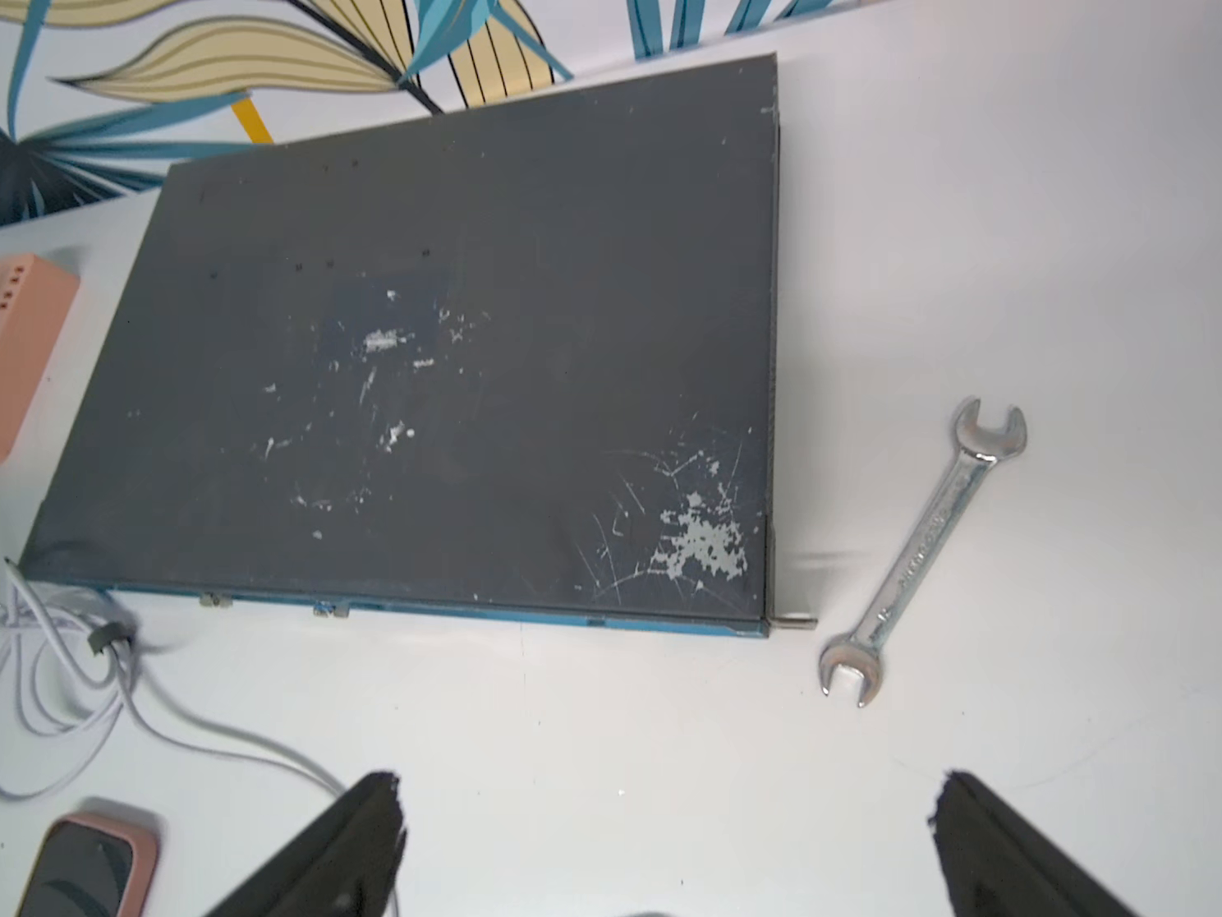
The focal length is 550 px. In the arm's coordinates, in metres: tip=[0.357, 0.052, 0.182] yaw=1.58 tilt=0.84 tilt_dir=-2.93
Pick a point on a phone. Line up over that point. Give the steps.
Phone: at (83, 898)
Where the gripper would land: (748, 741)
Gap right in the picture ~ -0.357 m
Gap up in the picture ~ -0.080 m
Picture right, in the arm's axes = (cos(yaw), sin(yaw)) = (cos(1.58), sin(1.58)) = (-0.009, 1.000)
Picture up, in the arm's axes = (-sin(yaw), cos(yaw)) = (-1.000, -0.009)
Move = gap right * picture right + gap up * picture up = -0.357 * (-0.009, 1.000) + (-0.080) * (-1.000, -0.009) = (0.083, -0.356) m
Goal = tip + move = (0.357, 0.052) + (0.083, -0.356) = (0.440, -0.304) m
Length of the move = sqrt(0.083**2 + (-0.356)**2) = 0.366 m
Lined up before the move (within 0.02 m)? 0.366 >= 0.02, so no
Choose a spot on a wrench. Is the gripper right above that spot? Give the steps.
Wrench: at (986, 446)
Where the gripper would land: (748, 741)
Gap right in the picture ~ 0.116 m
Gap up in the picture ~ 0.121 m
Picture right, in the arm's axes = (cos(yaw), sin(yaw)) = (cos(1.58), sin(1.58)) = (-0.009, 1.000)
Picture up, in the arm's axes = (-sin(yaw), cos(yaw)) = (-1.000, -0.009)
Move = gap right * picture right + gap up * picture up = 0.116 * (-0.009, 1.000) + 0.121 * (-1.000, -0.009) = (-0.122, 0.115) m
Goal = tip + move = (0.357, 0.052) + (-0.122, 0.115) = (0.235, 0.167) m
Length of the move = sqrt((-0.122)**2 + 0.115**2) = 0.168 m
Lined up (within 0.02 m)? 0.168 >= 0.02, so no
